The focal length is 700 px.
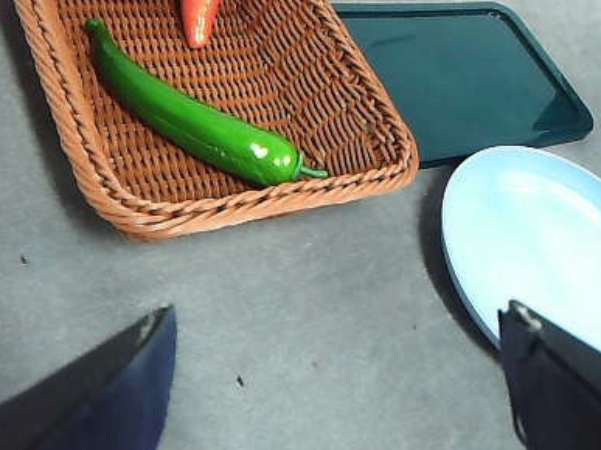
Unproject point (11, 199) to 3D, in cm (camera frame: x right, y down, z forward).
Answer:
(-14.9, -1.4, 37.6)

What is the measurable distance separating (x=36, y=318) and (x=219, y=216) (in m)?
0.10

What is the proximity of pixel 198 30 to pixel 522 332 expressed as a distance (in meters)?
0.39

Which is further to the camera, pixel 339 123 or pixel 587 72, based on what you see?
pixel 587 72

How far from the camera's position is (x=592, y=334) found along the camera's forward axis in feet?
1.55

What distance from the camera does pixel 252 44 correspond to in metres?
0.49

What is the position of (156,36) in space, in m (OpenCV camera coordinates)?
(-0.095, -0.124, 0.464)

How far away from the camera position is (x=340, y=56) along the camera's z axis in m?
0.44

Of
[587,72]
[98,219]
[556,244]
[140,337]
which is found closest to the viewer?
[140,337]

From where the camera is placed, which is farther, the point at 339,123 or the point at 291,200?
the point at 339,123

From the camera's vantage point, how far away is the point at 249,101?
0.46 metres

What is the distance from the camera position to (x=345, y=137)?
1.432 ft

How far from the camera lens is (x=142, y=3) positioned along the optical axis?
47.3 cm

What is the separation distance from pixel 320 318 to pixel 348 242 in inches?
2.33

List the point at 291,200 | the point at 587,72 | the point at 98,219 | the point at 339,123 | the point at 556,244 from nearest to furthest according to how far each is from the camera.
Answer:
1. the point at 291,200
2. the point at 98,219
3. the point at 339,123
4. the point at 556,244
5. the point at 587,72

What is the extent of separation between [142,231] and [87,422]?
0.776 ft

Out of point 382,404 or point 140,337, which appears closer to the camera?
point 140,337

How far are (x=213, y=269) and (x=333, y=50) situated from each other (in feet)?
0.53

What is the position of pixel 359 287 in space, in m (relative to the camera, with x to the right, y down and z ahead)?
(0.035, 0.038, 0.424)

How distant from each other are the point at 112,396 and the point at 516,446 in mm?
349

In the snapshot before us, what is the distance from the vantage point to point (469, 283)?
454 mm

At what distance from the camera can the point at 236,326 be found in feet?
1.25

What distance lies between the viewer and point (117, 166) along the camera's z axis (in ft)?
1.31
